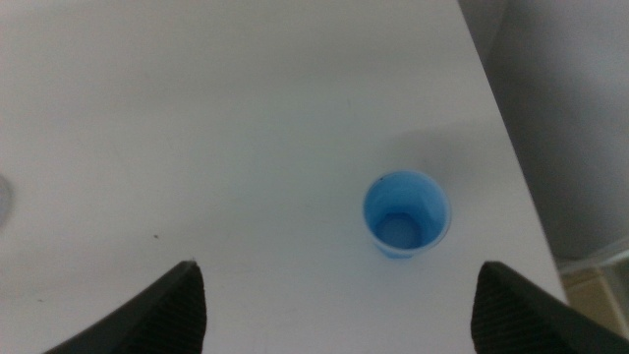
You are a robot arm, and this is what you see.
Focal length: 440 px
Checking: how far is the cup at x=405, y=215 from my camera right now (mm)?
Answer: 428 mm
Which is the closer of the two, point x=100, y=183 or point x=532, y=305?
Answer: Point x=532, y=305
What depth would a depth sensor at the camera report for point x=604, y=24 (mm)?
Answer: 495 mm
